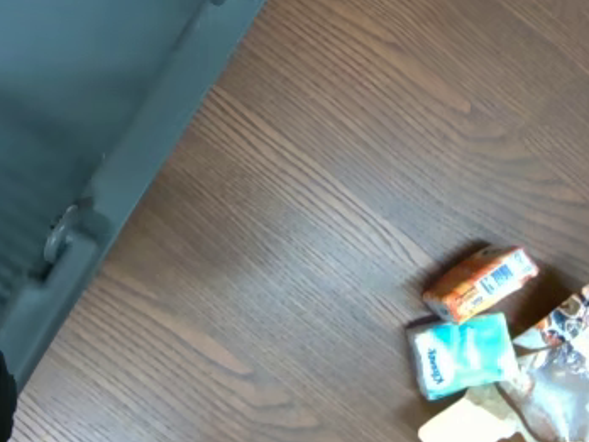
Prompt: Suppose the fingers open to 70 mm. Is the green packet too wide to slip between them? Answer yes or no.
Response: No.

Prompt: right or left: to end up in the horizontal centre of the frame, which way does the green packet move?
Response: left

